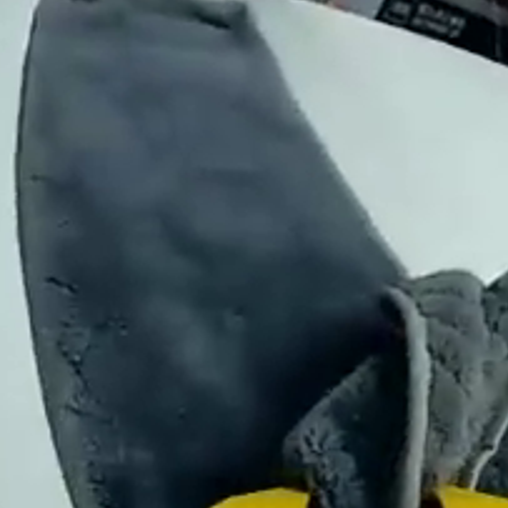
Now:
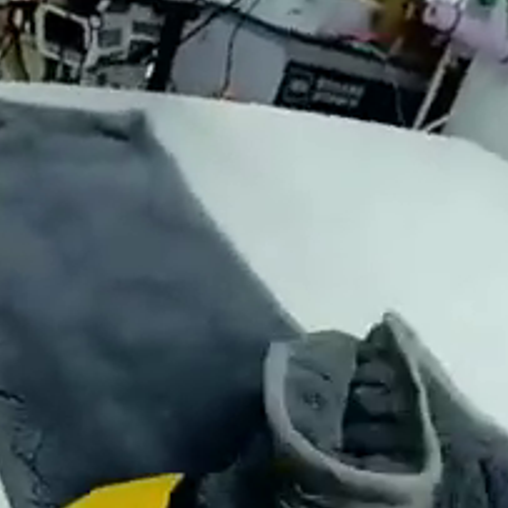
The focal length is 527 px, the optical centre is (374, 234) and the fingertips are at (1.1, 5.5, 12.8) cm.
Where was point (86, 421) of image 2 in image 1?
[143, 318]
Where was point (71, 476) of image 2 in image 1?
[118, 385]
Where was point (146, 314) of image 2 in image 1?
[226, 210]
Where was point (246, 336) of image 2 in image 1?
[333, 251]
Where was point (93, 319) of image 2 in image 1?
[167, 205]
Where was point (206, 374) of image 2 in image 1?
[286, 287]
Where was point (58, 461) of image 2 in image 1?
[107, 366]
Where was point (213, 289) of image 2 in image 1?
[303, 194]
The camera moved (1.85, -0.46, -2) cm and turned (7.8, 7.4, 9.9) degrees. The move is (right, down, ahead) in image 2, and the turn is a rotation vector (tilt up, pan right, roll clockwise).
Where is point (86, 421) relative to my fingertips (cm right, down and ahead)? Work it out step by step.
Same point in image 1: (143, 318)
Lens distortion: too large to triangulate
Estimated depth: about 15.8 cm
Right of the camera: about -10.2 cm
Down from the camera: about 6.6 cm
From the fingertips = (right, down, depth) - fingertips = (-10.2, 6.6, 15.8) - (1.1, 5.5, 12.8) = (-11.3, 1.1, 3.0) cm
Is that point where the fingertips would close? no
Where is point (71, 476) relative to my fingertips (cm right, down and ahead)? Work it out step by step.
Same point in image 1: (118, 385)
Lens distortion: too large to triangulate
Estimated depth: about 13.7 cm
Right of the camera: about -9.8 cm
Down from the camera: about 7.9 cm
From the fingertips = (right, down, depth) - fingertips = (-9.8, 7.9, 13.7) - (1.1, 5.5, 12.8) = (-10.9, 2.4, 0.9) cm
Is that point where the fingertips would close? no
